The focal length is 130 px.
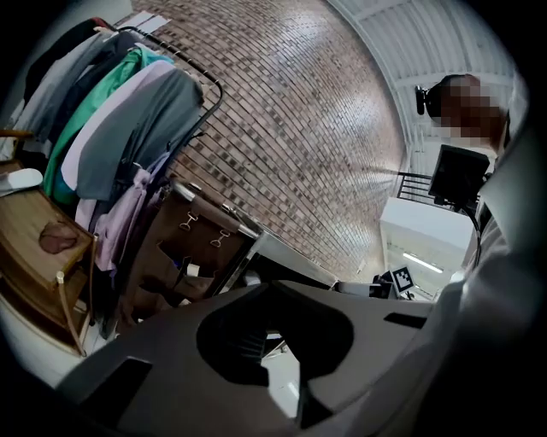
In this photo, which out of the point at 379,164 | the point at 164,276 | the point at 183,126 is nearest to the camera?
the point at 164,276

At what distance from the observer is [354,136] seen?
1.252 meters

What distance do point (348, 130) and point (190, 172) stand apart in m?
1.623

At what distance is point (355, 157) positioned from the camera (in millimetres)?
1342

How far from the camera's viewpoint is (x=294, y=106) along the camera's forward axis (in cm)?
84.2

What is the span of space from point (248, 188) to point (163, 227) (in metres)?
0.628

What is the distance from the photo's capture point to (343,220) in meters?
1.552

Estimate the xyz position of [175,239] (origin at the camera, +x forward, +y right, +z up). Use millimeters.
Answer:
(321, -277, -66)

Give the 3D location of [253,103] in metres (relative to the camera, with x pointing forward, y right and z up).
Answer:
(0.713, -0.123, 0.780)

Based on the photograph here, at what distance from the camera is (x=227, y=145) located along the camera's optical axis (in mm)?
732

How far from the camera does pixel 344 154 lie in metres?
1.240

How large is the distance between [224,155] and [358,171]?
1620 millimetres

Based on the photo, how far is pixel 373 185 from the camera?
178.9cm

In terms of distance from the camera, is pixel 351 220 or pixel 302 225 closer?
pixel 302 225

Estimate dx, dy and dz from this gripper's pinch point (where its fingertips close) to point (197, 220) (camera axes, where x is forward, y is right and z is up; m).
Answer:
(0.214, -0.211, 0.043)

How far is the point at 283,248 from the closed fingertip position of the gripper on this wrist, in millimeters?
376

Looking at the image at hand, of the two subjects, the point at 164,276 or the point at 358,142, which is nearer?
the point at 164,276

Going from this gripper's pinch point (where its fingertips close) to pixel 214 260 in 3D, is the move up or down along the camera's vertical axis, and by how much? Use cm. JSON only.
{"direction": "down", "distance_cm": 9.1}

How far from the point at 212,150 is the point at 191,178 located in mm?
213

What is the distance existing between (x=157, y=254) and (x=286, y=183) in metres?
0.921

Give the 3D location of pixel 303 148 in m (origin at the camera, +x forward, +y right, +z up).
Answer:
(0.983, 0.271, 0.575)

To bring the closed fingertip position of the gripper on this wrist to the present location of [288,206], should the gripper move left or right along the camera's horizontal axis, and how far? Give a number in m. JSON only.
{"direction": "right", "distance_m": 0.136}

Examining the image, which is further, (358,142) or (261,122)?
(358,142)

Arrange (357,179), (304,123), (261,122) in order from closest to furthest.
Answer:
(261,122) → (304,123) → (357,179)

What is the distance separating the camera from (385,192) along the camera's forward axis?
7.138 ft

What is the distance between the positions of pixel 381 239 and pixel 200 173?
408.5 cm

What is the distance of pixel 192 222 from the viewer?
1.063ft
